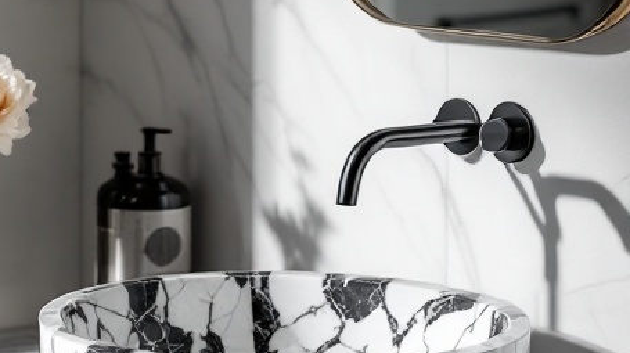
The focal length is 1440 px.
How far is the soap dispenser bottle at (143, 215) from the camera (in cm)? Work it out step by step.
Edges: (146, 127), (145, 277)
Real size: about 17.2 cm
Apparent size = sqrt((146 - 145)^2 + (277 - 127)^2) = 150 px
Distance = focal length * real size / apparent size = 1440 * 17.2 / 150 = 165.1 cm
